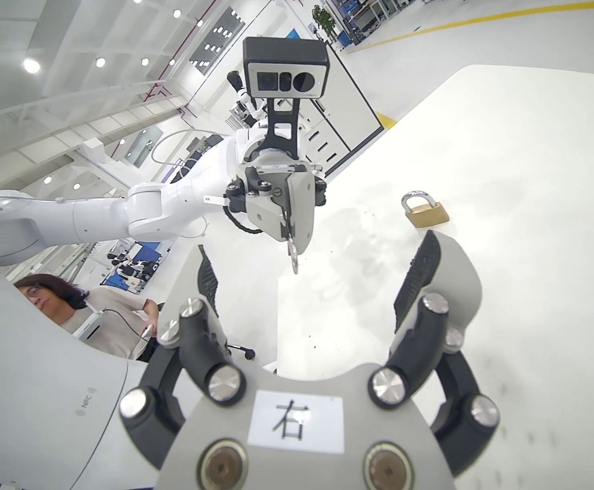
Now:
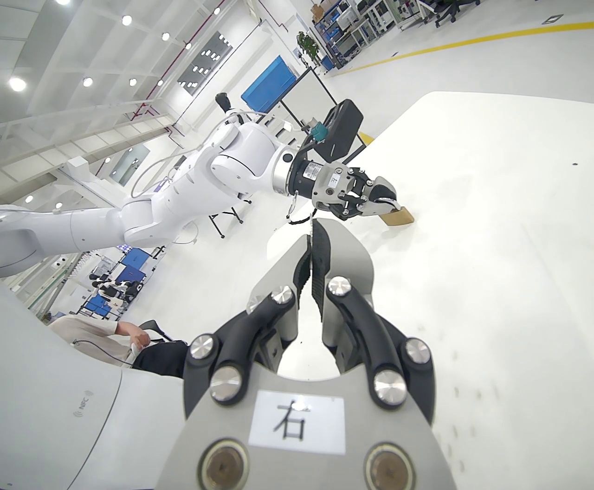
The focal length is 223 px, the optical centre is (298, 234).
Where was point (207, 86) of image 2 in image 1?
[219, 65]
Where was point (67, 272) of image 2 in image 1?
[86, 250]
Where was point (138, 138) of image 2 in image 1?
[151, 119]
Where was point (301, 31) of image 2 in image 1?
[317, 5]
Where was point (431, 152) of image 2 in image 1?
[470, 137]
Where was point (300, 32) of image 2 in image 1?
[316, 6]
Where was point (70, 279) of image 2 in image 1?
[89, 258]
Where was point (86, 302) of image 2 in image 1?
[105, 280]
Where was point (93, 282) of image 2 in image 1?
[112, 261]
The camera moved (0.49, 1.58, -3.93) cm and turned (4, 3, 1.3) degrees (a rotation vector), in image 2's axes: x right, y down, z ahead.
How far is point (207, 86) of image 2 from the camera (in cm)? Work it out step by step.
In image 1: (219, 65)
Lens distortion: too large to triangulate
Estimated depth ≈ 505.1 cm
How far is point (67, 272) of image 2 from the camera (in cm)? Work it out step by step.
In image 1: (86, 250)
Lens distortion: too large to triangulate
Estimated depth ≈ 374.1 cm
